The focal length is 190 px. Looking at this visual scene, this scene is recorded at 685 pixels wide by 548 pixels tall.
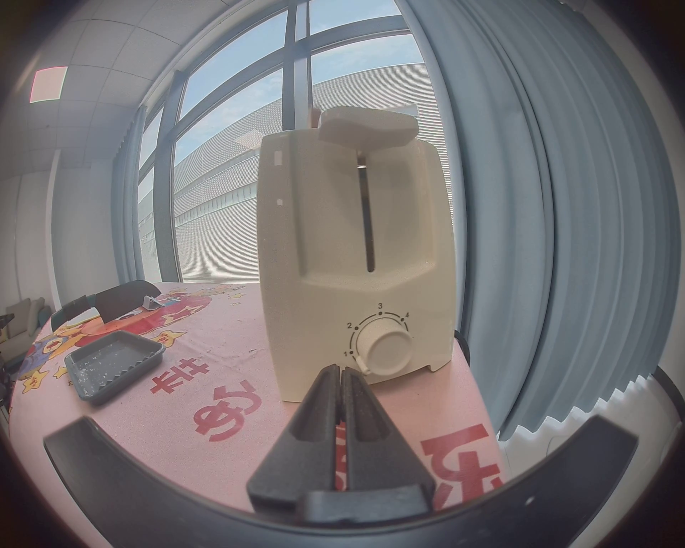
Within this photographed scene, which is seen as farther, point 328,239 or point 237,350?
point 237,350

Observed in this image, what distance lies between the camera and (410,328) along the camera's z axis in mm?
103

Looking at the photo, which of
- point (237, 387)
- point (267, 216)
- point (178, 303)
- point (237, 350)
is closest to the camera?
point (267, 216)

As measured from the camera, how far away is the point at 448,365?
0.391 ft

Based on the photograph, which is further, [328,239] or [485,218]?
[485,218]

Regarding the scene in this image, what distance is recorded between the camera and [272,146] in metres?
0.08

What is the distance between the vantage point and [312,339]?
0.09 m

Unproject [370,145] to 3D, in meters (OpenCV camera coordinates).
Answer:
(0.014, -0.066, 0.083)

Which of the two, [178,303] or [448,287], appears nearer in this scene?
[448,287]

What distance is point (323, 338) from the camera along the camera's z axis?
9.5 cm

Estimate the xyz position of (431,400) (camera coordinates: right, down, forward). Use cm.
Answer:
(5.4, 7.7, 9.2)

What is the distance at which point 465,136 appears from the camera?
355mm

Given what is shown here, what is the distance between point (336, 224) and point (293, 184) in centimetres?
3.0

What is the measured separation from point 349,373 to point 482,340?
51.6 centimetres

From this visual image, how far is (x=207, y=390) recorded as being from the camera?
0.344 ft

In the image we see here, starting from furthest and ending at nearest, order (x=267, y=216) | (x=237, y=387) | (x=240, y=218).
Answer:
(x=240, y=218) > (x=237, y=387) > (x=267, y=216)

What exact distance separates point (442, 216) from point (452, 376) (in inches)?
4.26

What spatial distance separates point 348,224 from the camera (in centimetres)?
9.4

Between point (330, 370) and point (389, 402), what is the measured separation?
4.6cm

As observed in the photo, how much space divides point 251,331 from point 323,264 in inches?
6.50

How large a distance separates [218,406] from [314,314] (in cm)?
9.7

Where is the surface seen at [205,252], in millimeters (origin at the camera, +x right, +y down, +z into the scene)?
(-948, -141, 1100)

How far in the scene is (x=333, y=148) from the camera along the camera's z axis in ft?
0.29
